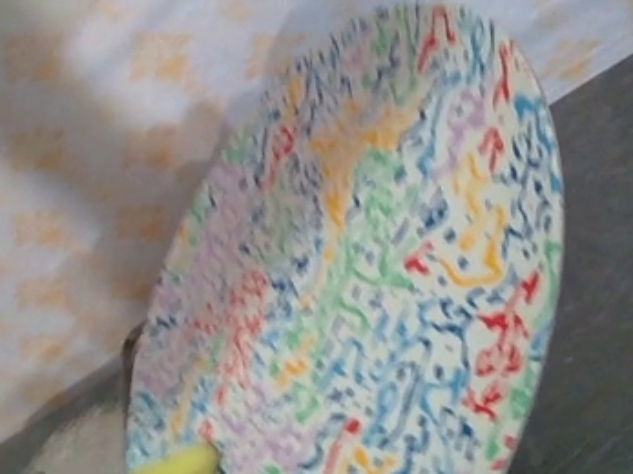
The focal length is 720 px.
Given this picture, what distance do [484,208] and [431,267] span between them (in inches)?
0.99

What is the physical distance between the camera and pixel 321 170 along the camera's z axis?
297 millimetres

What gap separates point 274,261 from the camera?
0.997 feet

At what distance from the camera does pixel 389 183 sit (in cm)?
25.4

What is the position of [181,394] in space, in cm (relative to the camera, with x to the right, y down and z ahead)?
(-6.2, 7.3, 33.2)

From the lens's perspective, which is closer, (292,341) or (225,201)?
(292,341)

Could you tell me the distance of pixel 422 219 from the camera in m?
0.231

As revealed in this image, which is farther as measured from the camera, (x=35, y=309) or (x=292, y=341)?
(x=35, y=309)

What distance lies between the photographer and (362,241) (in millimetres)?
255

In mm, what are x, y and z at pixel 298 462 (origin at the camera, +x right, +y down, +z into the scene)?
(-6, 77, 243)

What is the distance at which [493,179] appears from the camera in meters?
0.209

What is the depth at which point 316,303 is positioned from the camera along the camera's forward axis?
0.876 ft

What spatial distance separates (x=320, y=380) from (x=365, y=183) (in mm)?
75

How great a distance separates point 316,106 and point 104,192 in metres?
0.413

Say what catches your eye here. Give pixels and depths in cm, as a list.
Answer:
- plate [371,376]: 22.6 cm

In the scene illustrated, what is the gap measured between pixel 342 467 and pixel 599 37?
56.6 centimetres

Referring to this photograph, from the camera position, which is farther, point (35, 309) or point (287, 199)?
point (35, 309)

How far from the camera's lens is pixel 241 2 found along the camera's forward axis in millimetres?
568
